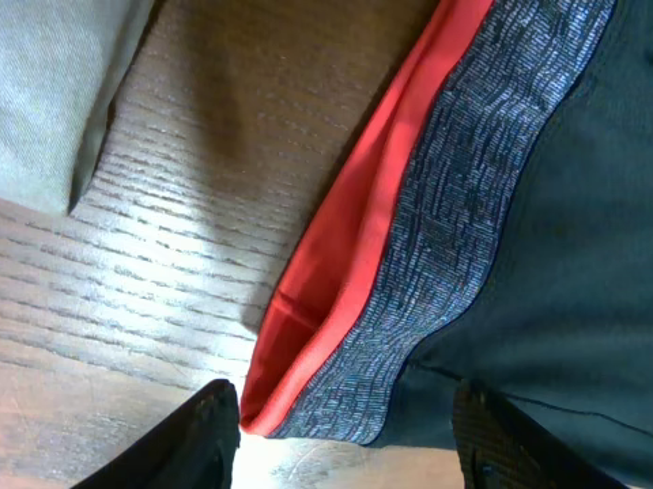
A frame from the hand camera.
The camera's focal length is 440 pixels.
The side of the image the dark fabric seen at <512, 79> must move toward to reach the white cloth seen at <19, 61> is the left.
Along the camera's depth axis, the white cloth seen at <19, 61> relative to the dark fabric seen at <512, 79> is closer.
